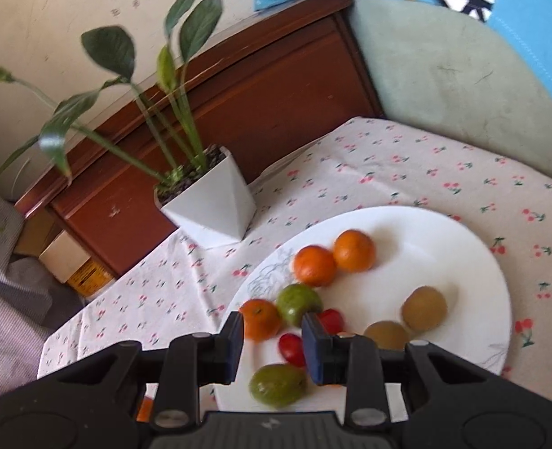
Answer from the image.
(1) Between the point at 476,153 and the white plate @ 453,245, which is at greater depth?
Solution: the point at 476,153
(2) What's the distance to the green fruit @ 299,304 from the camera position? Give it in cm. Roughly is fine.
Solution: ~21 cm
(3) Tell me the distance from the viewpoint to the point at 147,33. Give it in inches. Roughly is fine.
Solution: ~24 in
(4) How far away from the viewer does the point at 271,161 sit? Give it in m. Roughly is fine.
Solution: ~0.43 m
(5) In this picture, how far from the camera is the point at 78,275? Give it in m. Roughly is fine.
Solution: ~0.53 m
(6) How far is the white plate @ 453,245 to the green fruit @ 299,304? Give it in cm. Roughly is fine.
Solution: ~11 cm
